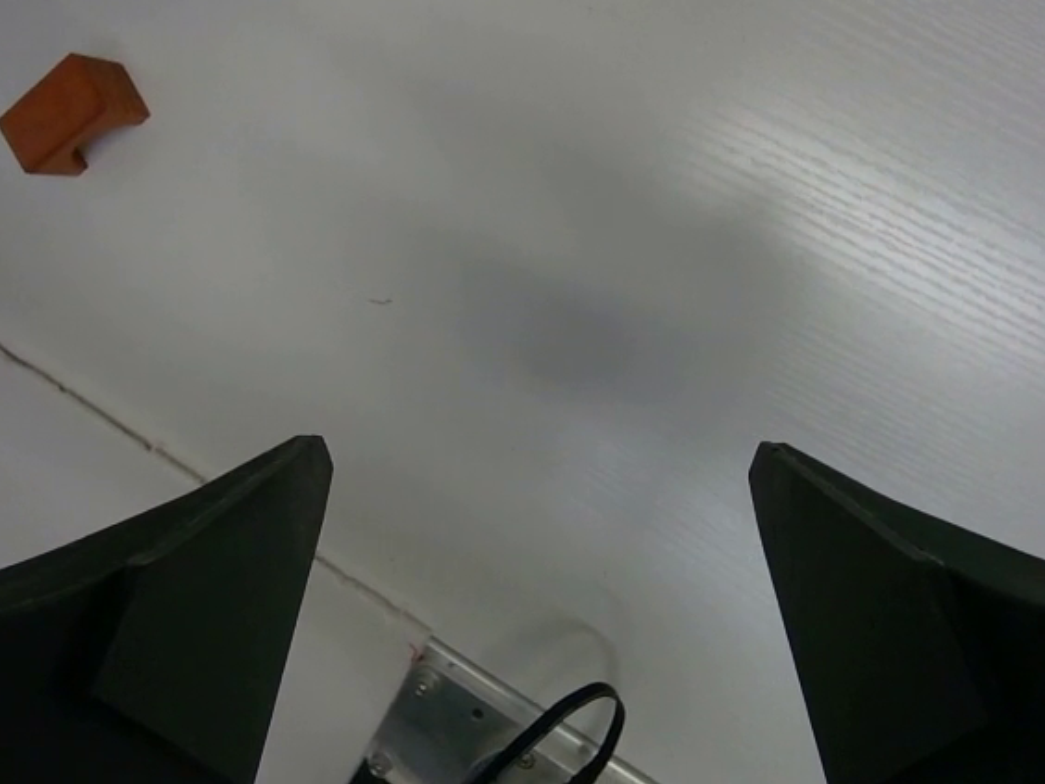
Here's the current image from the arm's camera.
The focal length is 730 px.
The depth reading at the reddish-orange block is 0.335m.
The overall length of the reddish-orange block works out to 0.066m.
